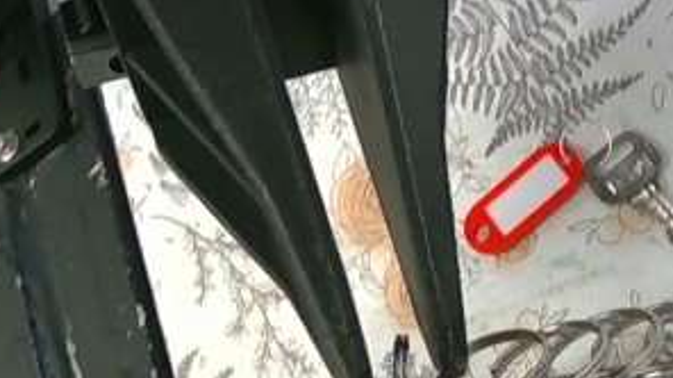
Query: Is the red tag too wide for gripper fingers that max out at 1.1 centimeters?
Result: yes
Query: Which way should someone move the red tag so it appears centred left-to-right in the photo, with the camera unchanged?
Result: left
